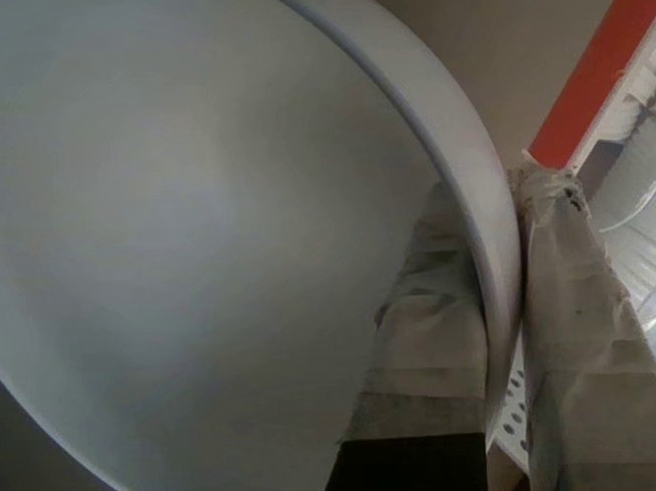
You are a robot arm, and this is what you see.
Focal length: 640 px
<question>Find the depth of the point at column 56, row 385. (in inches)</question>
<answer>6.9 inches</answer>
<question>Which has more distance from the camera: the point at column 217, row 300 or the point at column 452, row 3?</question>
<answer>the point at column 217, row 300</answer>
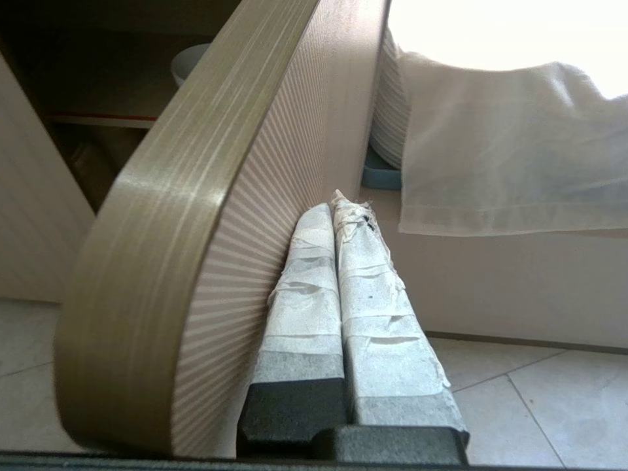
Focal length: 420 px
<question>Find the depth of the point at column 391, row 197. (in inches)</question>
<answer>27.1 inches</answer>
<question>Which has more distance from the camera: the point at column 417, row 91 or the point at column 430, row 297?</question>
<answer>the point at column 430, row 297</answer>
